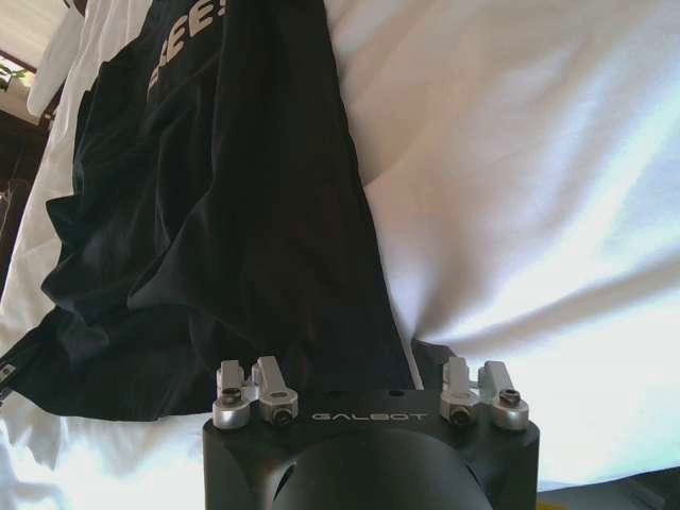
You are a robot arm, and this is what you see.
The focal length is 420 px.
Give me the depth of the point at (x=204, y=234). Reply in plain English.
I'd say 266 mm.
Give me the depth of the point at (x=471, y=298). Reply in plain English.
I'd say 194 mm.
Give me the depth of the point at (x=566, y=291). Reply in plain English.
I'd say 182 mm.
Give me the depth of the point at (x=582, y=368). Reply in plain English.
I'd say 189 mm.
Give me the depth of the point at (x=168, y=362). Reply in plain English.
I'd say 315 mm.
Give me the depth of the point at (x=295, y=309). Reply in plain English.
I'd say 233 mm.
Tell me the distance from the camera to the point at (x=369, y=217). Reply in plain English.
Close to 222 mm.
